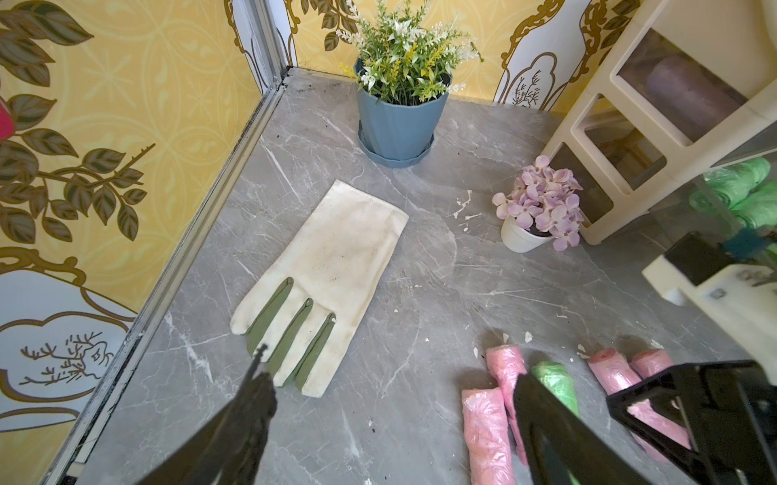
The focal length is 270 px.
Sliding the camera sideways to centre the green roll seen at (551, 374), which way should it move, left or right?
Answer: right
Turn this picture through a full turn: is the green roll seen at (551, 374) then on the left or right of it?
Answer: right
